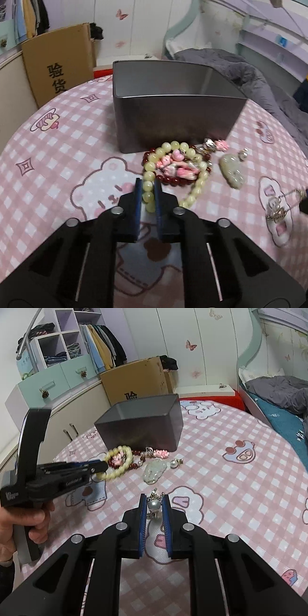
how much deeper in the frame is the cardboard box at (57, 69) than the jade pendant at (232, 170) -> That's about 0.506 m.
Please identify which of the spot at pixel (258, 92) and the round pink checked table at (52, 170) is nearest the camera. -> The round pink checked table at (52, 170).
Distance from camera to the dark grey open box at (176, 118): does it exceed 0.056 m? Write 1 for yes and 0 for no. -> 1
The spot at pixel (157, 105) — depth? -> Estimated at 0.112 m.
